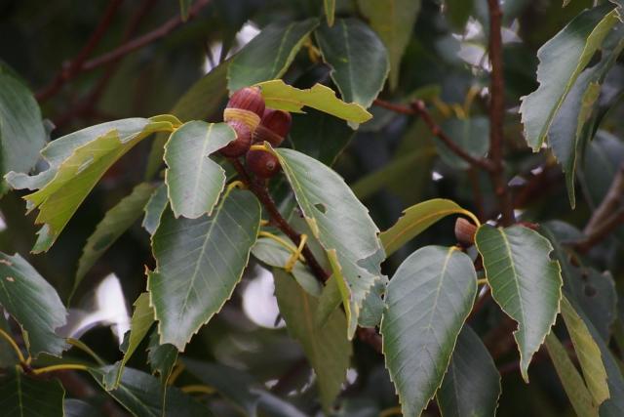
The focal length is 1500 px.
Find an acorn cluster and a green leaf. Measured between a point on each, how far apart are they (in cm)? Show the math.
Acorn cluster: pixel (254, 131), depth ≈ 62.8 cm
Green leaf: pixel (335, 227), depth ≈ 58.5 cm
Difference in the image plane ≈ 5.2 cm
Depth difference = 62.8 - 58.5 = 4.3 cm
Total distance = √(difference in the image plane² + depth difference²) = √(5.2² + 4.3²) = 6.7 cm
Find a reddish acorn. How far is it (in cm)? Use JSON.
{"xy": [239, 140], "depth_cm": 60.6}
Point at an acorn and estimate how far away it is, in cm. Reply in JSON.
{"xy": [246, 107], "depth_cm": 61.4}
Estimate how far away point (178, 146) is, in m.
0.584
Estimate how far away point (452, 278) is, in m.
0.624
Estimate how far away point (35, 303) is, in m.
0.674
